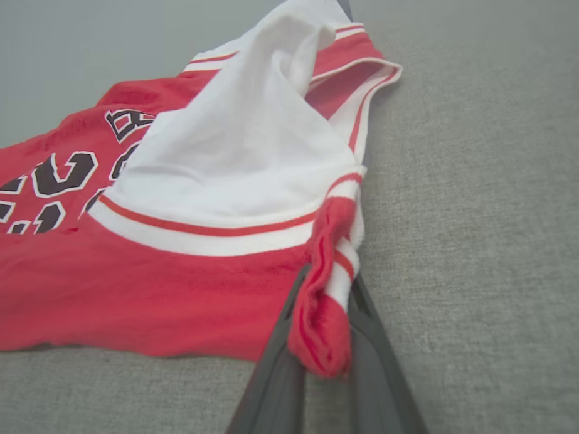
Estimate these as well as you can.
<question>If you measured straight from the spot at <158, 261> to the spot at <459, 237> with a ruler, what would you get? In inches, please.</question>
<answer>I'd say 4.5 in.</answer>
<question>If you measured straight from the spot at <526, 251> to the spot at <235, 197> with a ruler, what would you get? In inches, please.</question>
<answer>I'd say 4.2 in.</answer>
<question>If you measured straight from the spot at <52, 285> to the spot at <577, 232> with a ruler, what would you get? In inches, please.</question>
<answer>I'd say 8.1 in.</answer>
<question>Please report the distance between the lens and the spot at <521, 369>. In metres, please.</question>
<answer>Looks like 0.068 m.</answer>
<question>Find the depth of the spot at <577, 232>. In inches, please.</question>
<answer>Close to 3.2 in.</answer>
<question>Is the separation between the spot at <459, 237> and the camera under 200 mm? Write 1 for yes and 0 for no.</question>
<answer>1</answer>
